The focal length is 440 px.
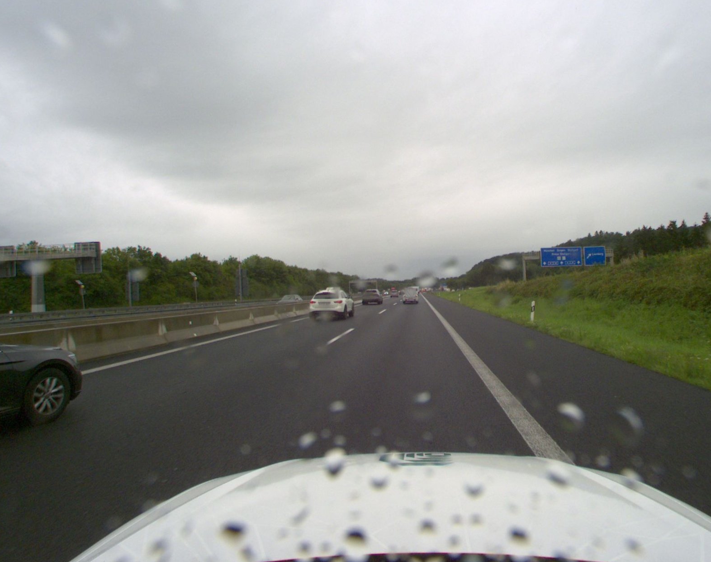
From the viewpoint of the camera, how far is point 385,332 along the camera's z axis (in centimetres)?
1608

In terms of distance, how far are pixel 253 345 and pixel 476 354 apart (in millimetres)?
6540

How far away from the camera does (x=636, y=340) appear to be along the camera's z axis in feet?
36.0

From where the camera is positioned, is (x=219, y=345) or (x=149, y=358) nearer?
(x=149, y=358)

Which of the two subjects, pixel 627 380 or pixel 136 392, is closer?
pixel 627 380

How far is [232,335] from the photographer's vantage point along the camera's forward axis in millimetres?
16653

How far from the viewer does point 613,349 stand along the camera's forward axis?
961 centimetres

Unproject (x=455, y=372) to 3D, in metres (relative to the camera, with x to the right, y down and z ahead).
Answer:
(1.87, 1.66, 7.89)

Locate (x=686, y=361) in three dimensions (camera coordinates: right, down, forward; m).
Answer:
(5.90, 1.42, 7.11)

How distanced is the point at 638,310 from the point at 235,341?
47.6ft

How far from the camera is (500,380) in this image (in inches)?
276

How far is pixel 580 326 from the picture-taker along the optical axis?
1410 centimetres

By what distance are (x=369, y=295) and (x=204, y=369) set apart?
1547 inches

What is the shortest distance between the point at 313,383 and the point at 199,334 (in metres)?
9.51

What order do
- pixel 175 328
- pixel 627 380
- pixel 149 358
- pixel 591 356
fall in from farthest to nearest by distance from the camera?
pixel 175 328, pixel 149 358, pixel 591 356, pixel 627 380

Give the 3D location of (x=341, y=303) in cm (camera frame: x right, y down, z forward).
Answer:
(-59, 115, 2306)

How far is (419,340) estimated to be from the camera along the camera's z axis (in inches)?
530

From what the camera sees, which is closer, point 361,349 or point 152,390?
point 152,390

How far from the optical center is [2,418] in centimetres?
521

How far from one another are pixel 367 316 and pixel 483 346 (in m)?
16.2

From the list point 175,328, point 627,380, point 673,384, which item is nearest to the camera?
point 673,384

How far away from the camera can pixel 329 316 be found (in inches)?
928

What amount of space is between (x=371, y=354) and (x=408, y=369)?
219cm
